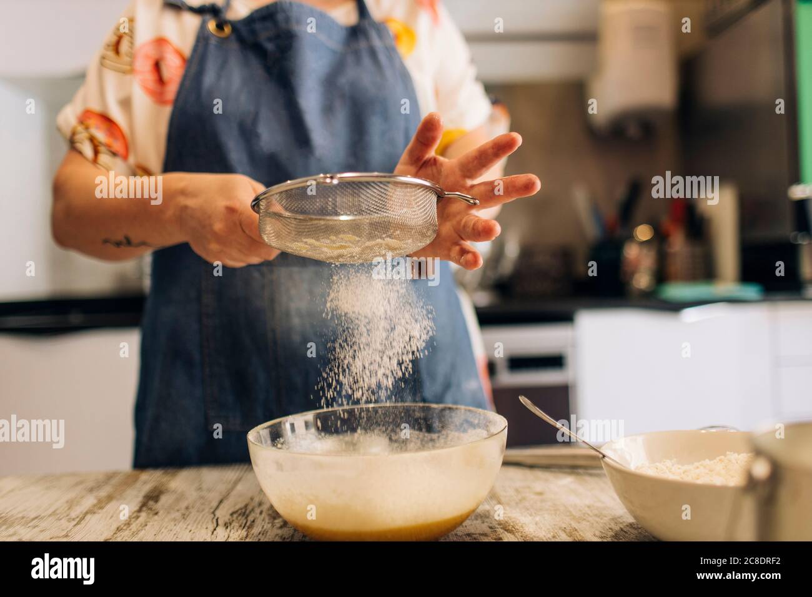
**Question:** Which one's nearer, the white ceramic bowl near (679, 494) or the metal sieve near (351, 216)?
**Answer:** the white ceramic bowl

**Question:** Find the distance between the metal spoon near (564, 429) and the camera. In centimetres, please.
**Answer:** Approximately 81.9 centimetres.

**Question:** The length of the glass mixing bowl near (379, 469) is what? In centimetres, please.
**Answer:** My estimate is 21.0 centimetres.

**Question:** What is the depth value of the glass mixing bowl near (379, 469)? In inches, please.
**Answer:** The camera is 28.5 inches from the glass mixing bowl near (379, 469).

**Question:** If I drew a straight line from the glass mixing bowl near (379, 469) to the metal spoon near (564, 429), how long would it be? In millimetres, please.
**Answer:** Somewhere around 197 millimetres.

